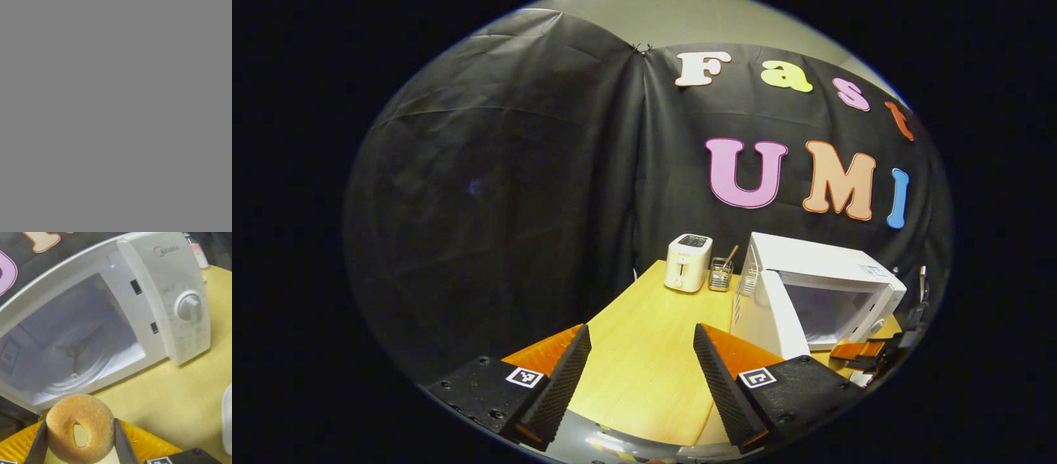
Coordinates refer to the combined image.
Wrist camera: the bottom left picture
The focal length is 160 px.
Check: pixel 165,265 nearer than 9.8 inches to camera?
yes
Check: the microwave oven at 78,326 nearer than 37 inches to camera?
yes
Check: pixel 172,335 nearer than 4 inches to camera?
no
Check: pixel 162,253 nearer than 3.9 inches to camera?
no
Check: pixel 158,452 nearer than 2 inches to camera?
no
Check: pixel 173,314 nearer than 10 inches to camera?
yes
